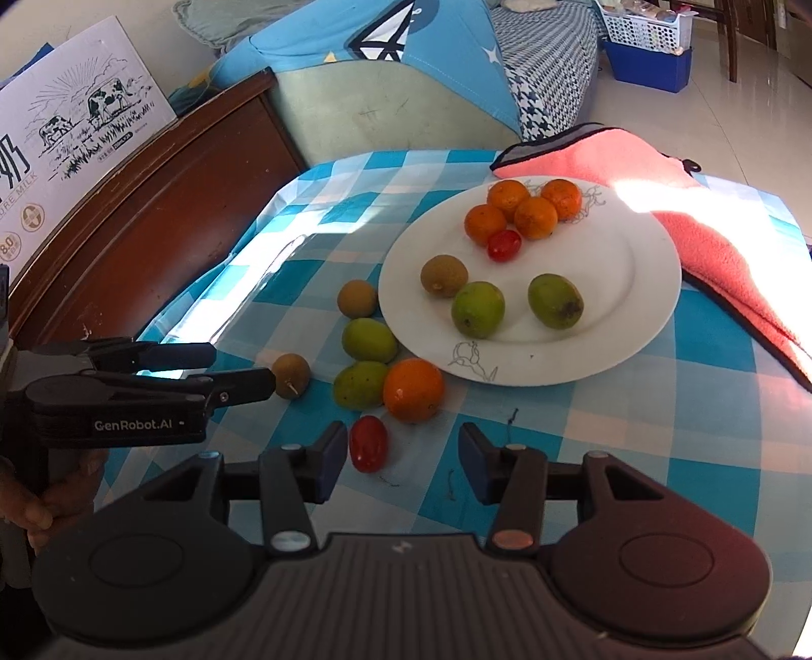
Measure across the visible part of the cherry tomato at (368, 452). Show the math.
Actual span ≈ 3.0 cm
Endpoints: (368, 415), (368, 473)
Span in the image = 473 - 415 = 58 px
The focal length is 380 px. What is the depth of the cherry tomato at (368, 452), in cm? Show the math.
Depth = focal length * actual span / span in the image = 380 * 3.0 / 58 = 19.7 cm
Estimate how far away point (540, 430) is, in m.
0.173
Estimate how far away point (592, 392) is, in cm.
17.5
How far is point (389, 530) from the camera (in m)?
0.168
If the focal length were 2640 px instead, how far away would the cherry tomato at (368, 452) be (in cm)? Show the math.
Depth = focal length * actual span / span in the image = 2640 * 3.0 / 58 = 136.6 cm
